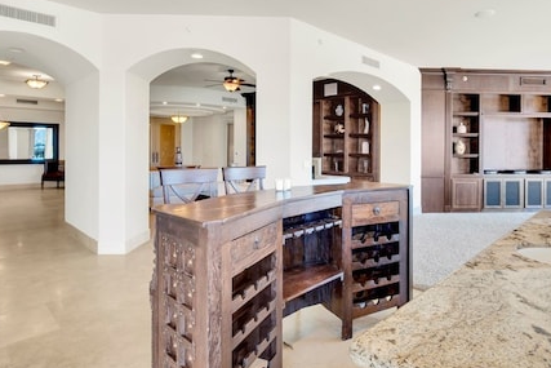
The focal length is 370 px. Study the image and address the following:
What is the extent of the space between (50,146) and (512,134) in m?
12.7

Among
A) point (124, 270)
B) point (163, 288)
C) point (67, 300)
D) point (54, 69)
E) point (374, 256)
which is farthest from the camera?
point (54, 69)

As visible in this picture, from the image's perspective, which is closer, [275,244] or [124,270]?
[275,244]

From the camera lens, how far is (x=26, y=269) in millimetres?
4345

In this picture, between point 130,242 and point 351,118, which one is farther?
point 351,118

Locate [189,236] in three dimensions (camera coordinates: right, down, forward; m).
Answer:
(-0.35, 0.21, 1.64)

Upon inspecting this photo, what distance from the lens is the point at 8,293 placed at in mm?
3676

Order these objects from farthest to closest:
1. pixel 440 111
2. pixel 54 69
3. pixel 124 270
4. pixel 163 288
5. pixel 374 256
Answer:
pixel 440 111
pixel 54 69
pixel 124 270
pixel 374 256
pixel 163 288

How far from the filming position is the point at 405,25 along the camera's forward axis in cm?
434

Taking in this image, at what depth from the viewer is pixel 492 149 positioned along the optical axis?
290 inches

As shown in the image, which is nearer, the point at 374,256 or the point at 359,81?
the point at 374,256

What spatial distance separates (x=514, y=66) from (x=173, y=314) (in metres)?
7.36

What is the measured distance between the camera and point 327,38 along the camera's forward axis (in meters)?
4.66

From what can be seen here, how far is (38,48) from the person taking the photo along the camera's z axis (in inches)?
176

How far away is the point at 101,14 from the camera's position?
172 inches

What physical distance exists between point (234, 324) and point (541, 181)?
7439mm

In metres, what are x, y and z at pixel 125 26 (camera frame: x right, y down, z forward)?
(-1.70, -1.83, 4.39)

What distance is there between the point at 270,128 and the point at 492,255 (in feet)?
10.7

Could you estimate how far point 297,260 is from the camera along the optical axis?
276cm

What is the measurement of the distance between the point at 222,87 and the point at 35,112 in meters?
6.16

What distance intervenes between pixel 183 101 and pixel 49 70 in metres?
4.20

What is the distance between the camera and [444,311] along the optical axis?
91cm

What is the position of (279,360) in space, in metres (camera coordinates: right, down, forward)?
(0.04, 0.96, 2.15)
